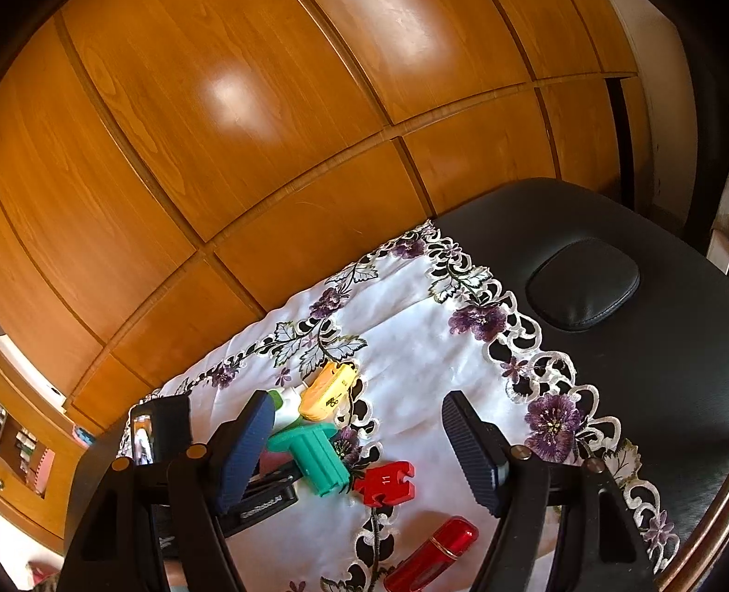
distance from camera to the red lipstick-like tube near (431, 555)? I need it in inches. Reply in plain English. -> It's about 4.6 inches away.
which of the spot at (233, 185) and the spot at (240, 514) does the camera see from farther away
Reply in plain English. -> The spot at (233, 185) is deeper.
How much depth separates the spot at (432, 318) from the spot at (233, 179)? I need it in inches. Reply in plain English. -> I'd say 3.9 inches.
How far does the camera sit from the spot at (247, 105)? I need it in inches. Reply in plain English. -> About 13.8 inches.
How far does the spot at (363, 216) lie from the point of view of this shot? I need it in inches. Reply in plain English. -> The spot at (363, 216) sits about 19.6 inches away.
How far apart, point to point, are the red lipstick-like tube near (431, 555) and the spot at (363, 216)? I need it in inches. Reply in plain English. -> 19.2 inches or so.
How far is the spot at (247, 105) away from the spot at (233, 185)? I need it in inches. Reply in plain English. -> Roughly 5.4 inches in a straight line.
